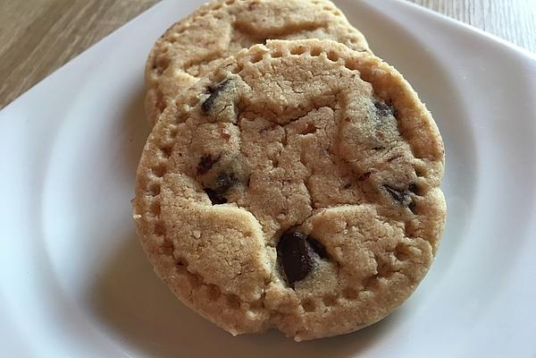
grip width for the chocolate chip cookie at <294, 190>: 6.9 centimetres
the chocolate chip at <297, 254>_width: 1.0 centimetres
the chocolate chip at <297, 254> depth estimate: 20.6 centimetres
